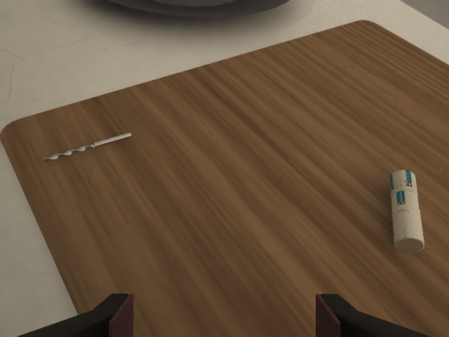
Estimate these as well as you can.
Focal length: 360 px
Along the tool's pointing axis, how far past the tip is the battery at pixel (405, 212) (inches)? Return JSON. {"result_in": 2.2}
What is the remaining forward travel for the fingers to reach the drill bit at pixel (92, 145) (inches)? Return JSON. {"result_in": 3.1}
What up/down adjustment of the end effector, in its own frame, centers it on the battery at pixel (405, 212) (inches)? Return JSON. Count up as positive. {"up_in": 1.3}
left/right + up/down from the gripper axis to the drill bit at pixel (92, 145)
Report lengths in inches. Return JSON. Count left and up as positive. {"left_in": 3.1, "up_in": 2.8}
